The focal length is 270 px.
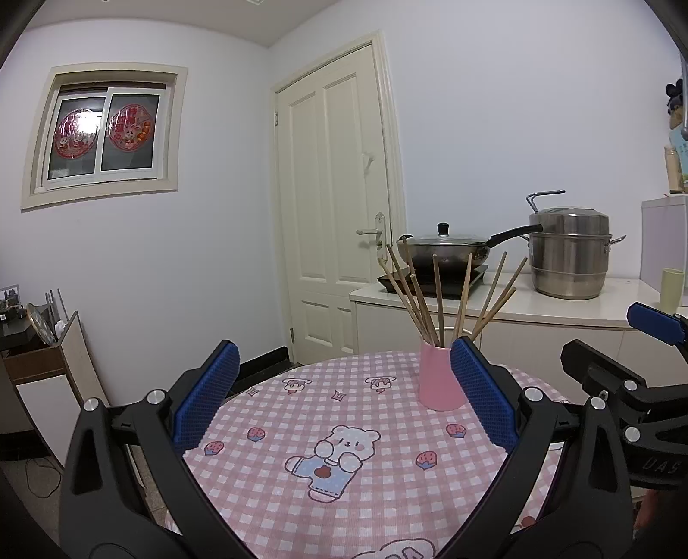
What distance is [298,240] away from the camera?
164.4 centimetres

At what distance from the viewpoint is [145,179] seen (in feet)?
3.728

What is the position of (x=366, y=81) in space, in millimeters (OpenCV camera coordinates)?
(118, -1026, 1108)

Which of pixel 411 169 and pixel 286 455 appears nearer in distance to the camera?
pixel 286 455

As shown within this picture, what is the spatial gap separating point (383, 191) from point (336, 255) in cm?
44.9

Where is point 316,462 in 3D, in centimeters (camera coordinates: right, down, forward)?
(-3.4, 22.4, 26.8)

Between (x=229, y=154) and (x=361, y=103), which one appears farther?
(x=229, y=154)

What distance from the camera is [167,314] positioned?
1.273 meters

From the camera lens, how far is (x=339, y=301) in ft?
4.992

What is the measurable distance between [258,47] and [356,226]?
1.709 metres

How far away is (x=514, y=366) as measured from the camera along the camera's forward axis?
1.693ft

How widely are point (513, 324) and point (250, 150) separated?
1759 mm

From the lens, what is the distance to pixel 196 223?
4.498 ft

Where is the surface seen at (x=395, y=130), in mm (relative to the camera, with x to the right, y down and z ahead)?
(239, -686, 1079)

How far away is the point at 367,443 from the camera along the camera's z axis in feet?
0.981

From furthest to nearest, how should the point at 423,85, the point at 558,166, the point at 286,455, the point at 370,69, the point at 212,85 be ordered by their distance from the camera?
the point at 212,85, the point at 370,69, the point at 423,85, the point at 558,166, the point at 286,455

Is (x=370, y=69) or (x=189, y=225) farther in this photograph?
(x=189, y=225)

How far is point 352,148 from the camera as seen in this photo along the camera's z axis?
1260 millimetres

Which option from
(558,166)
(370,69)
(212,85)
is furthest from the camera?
(212,85)

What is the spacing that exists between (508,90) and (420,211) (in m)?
0.687

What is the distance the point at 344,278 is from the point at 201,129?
50.48 inches

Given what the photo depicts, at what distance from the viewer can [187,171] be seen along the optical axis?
1.277m

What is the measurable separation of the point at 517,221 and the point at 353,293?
0.688 meters
